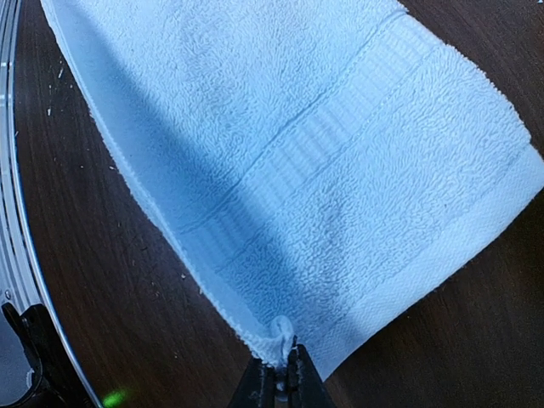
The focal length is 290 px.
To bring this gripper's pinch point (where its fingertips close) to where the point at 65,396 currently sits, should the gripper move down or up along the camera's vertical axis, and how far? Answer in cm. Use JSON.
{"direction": "down", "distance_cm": 9.8}

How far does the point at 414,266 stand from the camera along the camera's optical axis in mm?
98

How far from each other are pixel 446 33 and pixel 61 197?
0.249 metres

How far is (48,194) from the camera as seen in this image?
0.169 meters

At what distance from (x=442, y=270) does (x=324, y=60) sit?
0.095 metres

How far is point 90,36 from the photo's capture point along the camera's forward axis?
0.152m

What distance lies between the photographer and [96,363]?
154mm

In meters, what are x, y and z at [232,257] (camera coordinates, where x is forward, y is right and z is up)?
(0.118, -0.018, -0.023)

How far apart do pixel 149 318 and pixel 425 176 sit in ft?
0.494

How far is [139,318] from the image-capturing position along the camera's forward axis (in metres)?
0.141

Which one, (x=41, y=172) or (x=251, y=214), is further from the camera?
(x=41, y=172)

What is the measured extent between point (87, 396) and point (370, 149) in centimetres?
25.9

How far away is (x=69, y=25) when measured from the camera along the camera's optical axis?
157mm

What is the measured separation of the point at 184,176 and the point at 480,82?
0.439 feet

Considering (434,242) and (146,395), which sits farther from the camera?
(146,395)

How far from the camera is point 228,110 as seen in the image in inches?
4.66

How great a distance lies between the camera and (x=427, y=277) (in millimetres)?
97

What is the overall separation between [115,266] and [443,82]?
18.7 cm

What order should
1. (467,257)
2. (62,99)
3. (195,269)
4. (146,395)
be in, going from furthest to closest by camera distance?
(62,99)
(146,395)
(195,269)
(467,257)

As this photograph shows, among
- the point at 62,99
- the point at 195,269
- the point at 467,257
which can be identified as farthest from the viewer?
the point at 62,99

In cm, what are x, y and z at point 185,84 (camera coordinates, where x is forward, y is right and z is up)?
(12.5, -4.3, 5.6)

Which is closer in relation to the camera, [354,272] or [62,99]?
[354,272]

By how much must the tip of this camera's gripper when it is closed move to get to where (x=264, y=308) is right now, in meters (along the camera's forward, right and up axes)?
(0.020, -0.006, 0.012)

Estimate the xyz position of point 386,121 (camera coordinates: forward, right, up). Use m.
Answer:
(0.100, 0.041, 0.030)

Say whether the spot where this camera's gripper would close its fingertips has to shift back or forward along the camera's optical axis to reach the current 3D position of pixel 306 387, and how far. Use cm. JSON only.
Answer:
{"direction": "back", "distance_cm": 2.7}

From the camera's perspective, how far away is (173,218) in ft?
0.412

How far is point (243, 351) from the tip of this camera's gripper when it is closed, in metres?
0.040
